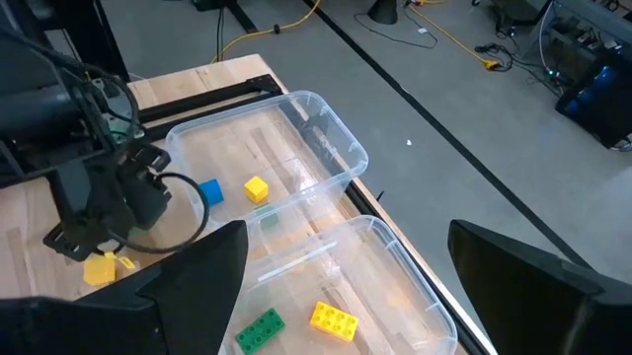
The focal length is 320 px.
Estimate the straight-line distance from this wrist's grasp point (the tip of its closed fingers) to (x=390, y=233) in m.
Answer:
0.314

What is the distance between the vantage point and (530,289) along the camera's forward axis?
0.071 meters

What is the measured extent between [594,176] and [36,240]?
2.700 meters

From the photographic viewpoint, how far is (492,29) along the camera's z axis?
301.5 cm

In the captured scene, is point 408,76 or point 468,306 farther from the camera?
point 408,76

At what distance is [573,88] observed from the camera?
7.602ft

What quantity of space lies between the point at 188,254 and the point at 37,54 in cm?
31.3

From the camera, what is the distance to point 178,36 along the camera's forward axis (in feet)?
7.119

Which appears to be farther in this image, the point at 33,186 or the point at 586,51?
the point at 586,51

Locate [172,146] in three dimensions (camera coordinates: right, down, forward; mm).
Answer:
(-236, -49, 503)

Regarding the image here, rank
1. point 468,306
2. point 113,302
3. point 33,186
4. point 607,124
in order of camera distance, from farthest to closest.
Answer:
point 607,124, point 468,306, point 33,186, point 113,302

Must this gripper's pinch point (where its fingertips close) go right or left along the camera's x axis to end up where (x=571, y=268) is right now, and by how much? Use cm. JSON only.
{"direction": "right", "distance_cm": 4.4}

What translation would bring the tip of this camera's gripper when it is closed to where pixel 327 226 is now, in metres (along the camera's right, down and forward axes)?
(-0.001, 0.068, 0.463)

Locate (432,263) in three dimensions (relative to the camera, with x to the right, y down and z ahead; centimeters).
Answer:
(52.0, 40.7, 151.2)

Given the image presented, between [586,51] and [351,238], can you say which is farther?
[586,51]

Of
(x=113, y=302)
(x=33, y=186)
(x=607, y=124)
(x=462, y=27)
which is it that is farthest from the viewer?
(x=462, y=27)

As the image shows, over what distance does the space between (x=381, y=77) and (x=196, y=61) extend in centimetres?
126.4

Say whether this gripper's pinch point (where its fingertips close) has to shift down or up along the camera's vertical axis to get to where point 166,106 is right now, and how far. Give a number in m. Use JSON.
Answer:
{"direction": "up", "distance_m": 0.165}

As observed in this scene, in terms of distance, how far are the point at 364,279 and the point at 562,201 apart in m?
1.902

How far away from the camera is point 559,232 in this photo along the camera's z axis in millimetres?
1737

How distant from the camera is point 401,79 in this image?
2321 millimetres

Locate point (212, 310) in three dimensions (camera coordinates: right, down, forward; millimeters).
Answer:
(-27, 33, 80)

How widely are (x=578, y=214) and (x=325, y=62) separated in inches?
72.79

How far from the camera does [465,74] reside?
249.8cm

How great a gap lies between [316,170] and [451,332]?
0.372 metres

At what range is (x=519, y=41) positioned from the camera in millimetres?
2899

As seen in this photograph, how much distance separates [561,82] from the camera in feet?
8.446
